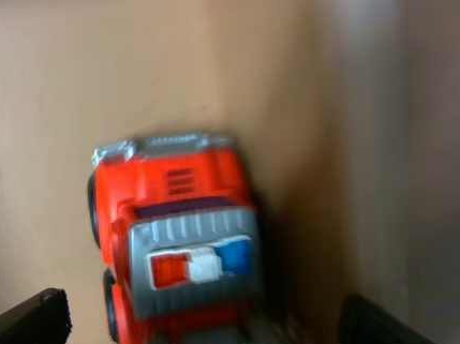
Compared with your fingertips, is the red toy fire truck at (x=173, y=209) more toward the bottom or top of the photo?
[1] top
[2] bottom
1
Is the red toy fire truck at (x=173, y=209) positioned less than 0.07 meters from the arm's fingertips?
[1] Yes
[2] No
1
